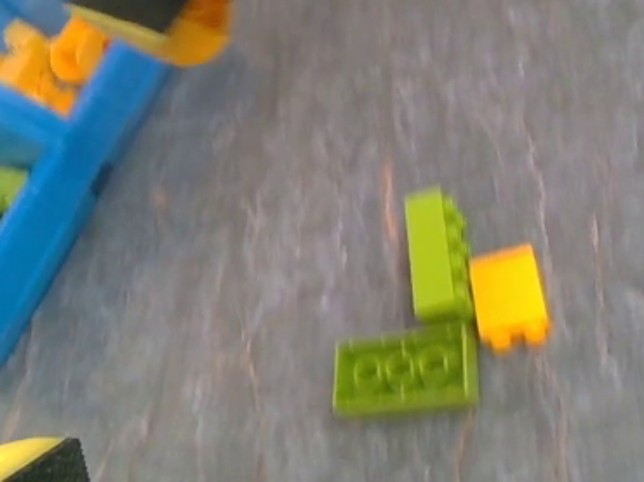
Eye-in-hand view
For the green lego at <422, 369> to be deleted by the crop, which half of the frame should be trimmed off, right or left? right
In a per-half count of items, which half's total, left or right, does the green lego at <422, 369> add to? right
